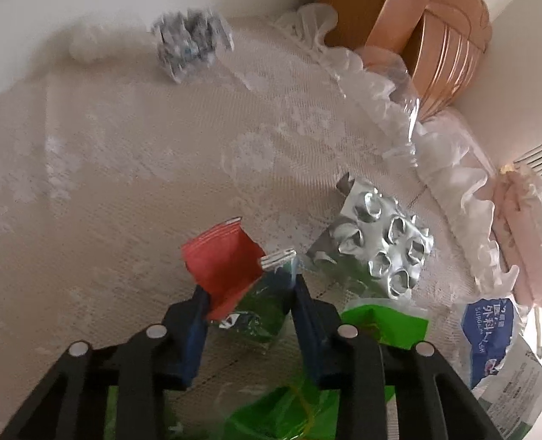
How far into the scene is the point at [170, 206], counting from the camera? Measure in cm.
14.1

How far into the scene is the blister pack at [378, 237], counting from the camera? Measure in cm.
13.3

How far into the scene is the small red-and-green wrapper at [229, 267], counting from the camera? Measure in cm.
11.2

How far into the scene is the point at [63, 96], counting from the camera? Measure in cm.
14.2

How far into the scene is the point at [410, 258], counting from the camera? Measure in cm.
14.0

